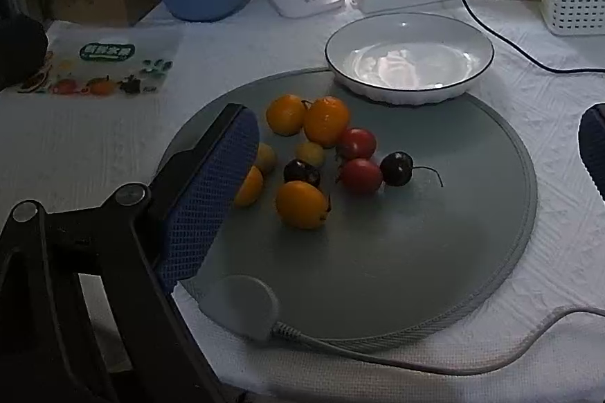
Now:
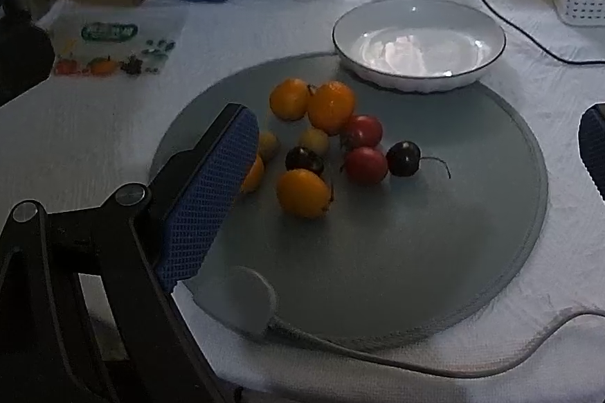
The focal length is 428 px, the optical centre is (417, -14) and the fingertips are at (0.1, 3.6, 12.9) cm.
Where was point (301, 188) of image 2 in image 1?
[299, 199]
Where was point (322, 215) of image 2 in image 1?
[320, 225]
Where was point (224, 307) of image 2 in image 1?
[227, 313]
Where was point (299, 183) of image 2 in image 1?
[297, 194]
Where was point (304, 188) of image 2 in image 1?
[302, 199]
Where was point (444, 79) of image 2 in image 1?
[435, 92]
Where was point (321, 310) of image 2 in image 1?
[321, 314]
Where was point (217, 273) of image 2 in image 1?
[219, 280]
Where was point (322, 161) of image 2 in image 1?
[319, 173]
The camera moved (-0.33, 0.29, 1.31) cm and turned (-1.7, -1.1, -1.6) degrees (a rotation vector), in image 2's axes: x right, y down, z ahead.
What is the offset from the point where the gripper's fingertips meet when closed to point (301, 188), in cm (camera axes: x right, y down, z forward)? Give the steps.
Match in image 1: (299, 199)
Lens distortion: too large to triangulate
Depth by eye ≈ 24.8 cm
Right of the camera ≈ -7.5 cm
Down from the camera ≈ 13.1 cm
Offset = (right, down, depth) - fingertips = (-7.5, 13.1, 24.8) - (0.1, 3.6, 12.9) = (-7.6, 9.5, 11.9) cm
Between the fingers? no
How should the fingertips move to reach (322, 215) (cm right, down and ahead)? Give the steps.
Match in image 1: (320, 225)
Lens distortion: too large to triangulate
Depth by eye ≈ 24.7 cm
Right of the camera ≈ -6.2 cm
Down from the camera ≈ 15.0 cm
Offset = (right, down, depth) - fingertips = (-6.2, 15.0, 24.7) - (0.1, 3.6, 12.9) = (-6.3, 11.4, 11.8) cm
Between the fingers? no
